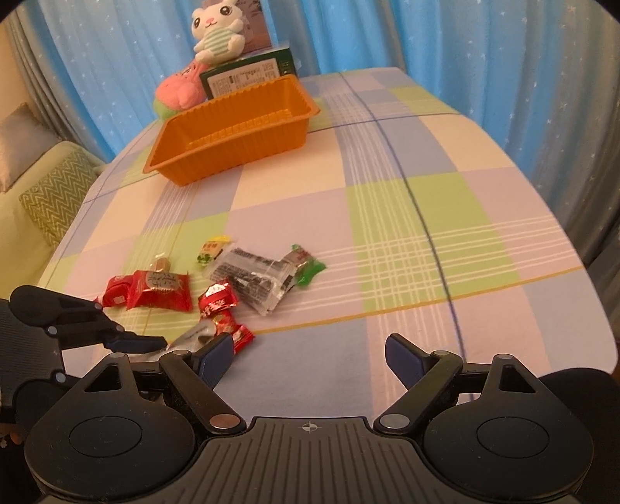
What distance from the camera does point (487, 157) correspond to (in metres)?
0.327

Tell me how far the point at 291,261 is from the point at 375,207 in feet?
0.380

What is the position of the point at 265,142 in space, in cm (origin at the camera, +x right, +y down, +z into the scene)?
(-6.4, -18.2, 38.8)

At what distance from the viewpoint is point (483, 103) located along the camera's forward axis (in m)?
0.674

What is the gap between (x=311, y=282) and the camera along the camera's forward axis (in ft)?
0.858

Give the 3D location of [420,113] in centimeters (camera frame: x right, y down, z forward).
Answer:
(19.5, -27.4, 43.3)

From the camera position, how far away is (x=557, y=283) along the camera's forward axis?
19.8 centimetres

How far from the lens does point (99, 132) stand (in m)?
1.098

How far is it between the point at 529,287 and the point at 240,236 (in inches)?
11.94

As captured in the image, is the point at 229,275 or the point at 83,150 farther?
the point at 83,150

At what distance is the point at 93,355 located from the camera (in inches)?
9.91

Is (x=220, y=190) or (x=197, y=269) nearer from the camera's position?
(x=197, y=269)

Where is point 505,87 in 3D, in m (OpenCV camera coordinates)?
(0.617, -0.571, 0.623)

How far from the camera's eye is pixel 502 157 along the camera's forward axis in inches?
12.66

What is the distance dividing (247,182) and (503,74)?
85.7cm

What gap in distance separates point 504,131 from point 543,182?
0.906 ft

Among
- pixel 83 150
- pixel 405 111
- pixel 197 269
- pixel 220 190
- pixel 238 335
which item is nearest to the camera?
pixel 238 335

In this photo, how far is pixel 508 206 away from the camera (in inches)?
10.50

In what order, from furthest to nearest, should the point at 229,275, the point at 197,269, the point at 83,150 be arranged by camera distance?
the point at 83,150
the point at 197,269
the point at 229,275

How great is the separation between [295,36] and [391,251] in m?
0.750

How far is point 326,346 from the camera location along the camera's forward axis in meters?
0.220

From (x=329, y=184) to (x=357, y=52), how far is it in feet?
2.274

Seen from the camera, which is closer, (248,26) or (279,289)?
(279,289)
